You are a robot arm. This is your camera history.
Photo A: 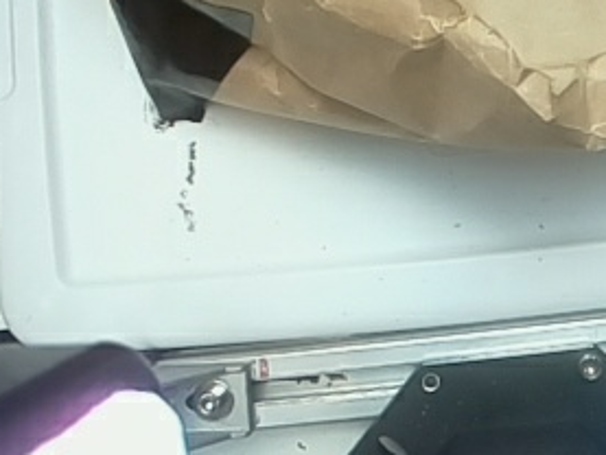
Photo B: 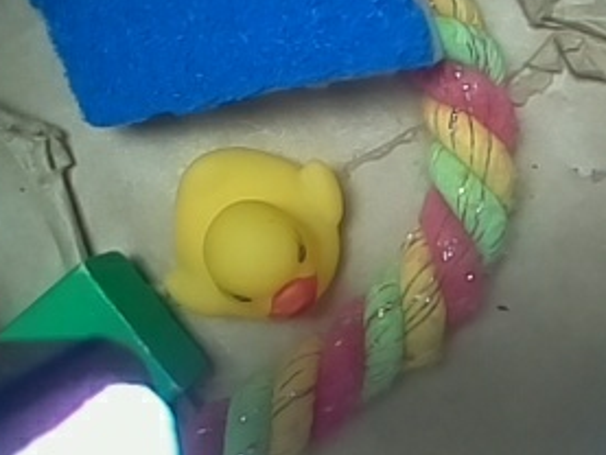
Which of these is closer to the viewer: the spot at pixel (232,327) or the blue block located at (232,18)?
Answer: The blue block located at (232,18)
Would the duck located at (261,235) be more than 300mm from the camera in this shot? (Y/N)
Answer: N
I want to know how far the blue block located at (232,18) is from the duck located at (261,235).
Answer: 37mm
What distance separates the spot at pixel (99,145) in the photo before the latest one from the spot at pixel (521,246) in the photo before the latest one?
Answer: 179mm
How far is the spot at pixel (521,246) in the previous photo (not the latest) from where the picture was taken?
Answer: 280mm
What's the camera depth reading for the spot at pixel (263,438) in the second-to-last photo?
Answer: 305mm
